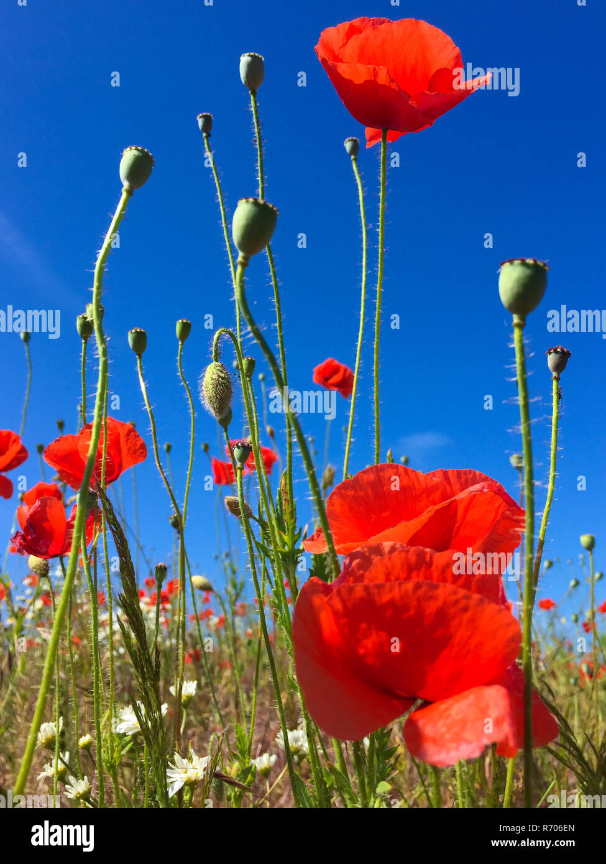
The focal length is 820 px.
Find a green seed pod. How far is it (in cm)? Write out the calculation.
Location: (252, 226)
Endpoints: (243, 263), (258, 198)
Apparent size = √((258 − 243)² + (263 − 198)²) = 67 px
Actual size ≈ 1.6 cm
Depth = focal length × actual size ÷ apparent size = 820 × 1.6 ÷ 67 = 19.6 cm
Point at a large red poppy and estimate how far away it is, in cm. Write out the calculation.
Location: (413, 655)
Endpoints: (298, 598), (555, 730)
Apparent size = √((555 − 298)² + (730 − 598)²) = 289 px
Actual size ≈ 6.9 cm
Depth = focal length × actual size ÷ apparent size = 820 × 6.9 ÷ 289 = 19.6 cm
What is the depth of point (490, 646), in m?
0.191
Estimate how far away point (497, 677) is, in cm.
19.2
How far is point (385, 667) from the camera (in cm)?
20.3
